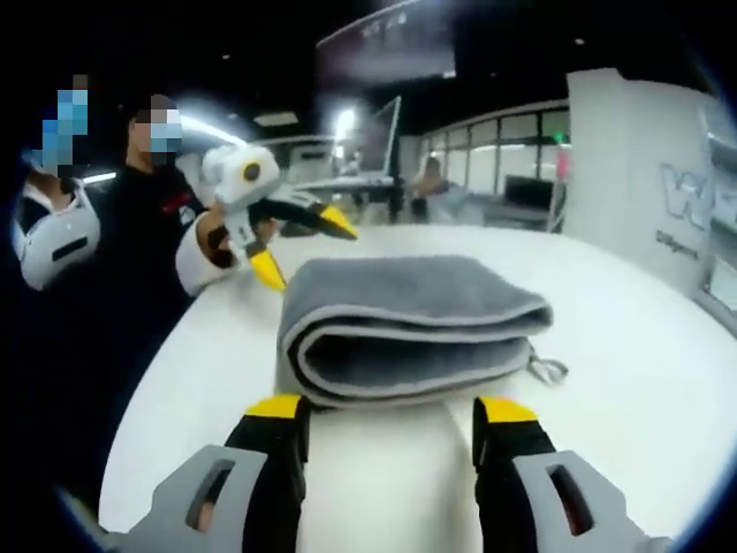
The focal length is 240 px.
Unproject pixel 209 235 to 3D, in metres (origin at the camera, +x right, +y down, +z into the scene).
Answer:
(-0.227, -0.067, 0.254)

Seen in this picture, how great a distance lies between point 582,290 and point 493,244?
0.26 m

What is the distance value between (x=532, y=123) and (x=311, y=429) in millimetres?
4435

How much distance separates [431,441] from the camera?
11.9 cm

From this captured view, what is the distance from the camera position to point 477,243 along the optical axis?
54.8cm

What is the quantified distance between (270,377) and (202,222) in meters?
0.24

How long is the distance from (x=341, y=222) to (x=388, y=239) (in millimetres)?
271

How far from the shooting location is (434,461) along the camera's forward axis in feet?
0.35

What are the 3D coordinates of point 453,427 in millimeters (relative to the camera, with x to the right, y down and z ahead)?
(42, 86, 127)

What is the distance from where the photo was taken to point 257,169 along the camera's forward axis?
0.22 m

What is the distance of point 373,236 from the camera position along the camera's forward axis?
55.2 cm

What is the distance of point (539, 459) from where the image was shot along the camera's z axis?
0.184 ft

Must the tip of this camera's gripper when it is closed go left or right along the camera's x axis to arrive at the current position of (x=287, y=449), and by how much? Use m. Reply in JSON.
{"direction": "left", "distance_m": 0.045}

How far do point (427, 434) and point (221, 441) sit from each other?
12.5 cm

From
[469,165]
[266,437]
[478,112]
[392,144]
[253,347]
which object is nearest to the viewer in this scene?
[266,437]

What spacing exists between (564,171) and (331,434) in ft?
9.59

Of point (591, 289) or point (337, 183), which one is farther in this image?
point (337, 183)

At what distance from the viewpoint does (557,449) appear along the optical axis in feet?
0.32

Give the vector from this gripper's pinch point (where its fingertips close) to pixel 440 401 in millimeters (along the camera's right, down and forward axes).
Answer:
(26, 21, 20)

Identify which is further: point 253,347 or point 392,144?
point 392,144

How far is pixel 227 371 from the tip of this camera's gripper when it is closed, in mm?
137

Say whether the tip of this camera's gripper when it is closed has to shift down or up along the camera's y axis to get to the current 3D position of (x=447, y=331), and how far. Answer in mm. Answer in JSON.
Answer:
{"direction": "up", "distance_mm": 33}

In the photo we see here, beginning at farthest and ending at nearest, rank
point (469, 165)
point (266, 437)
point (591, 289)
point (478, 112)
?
point (469, 165) > point (478, 112) > point (591, 289) > point (266, 437)

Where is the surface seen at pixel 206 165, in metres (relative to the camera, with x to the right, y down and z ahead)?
(-0.198, -0.136, 0.195)

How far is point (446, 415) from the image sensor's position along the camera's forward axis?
0.14m

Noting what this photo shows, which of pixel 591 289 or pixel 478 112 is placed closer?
pixel 591 289

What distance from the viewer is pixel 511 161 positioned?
3.35 metres
